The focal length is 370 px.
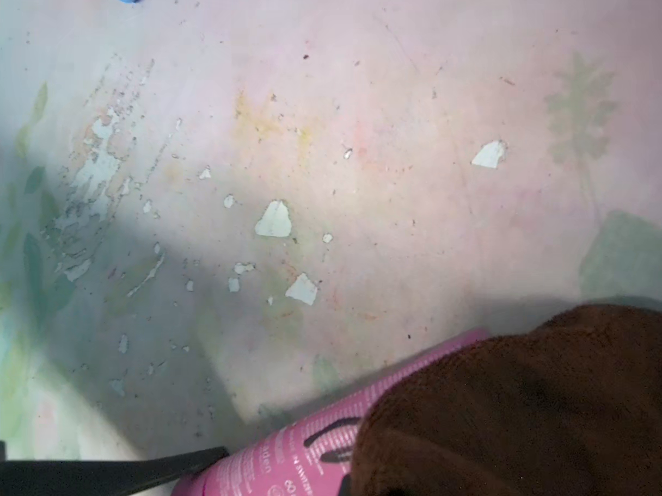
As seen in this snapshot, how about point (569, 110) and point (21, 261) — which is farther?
point (21, 261)

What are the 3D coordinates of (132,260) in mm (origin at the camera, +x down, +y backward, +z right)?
(8, -234, -121)

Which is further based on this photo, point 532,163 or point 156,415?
point 156,415

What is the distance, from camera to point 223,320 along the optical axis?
0.19m

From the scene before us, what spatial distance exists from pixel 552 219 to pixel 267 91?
14.6cm

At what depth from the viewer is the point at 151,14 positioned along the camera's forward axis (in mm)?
250

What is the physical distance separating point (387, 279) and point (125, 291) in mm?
172

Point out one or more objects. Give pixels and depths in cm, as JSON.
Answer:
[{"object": "tube", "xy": [281, 471], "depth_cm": 13.3}, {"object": "cloth", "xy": [621, 450], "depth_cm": 8.9}]

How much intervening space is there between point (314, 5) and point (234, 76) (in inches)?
2.14

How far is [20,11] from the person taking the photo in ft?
1.11

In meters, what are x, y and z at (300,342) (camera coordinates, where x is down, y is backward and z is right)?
(0.041, -0.169, -0.014)

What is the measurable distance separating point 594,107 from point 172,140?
8.30 inches

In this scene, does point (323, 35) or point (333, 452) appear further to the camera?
point (323, 35)

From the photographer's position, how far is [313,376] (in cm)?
16.4

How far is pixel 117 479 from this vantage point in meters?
0.14

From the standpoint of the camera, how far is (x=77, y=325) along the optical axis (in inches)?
10.06

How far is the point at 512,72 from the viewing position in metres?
0.14

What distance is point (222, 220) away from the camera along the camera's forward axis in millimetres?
201
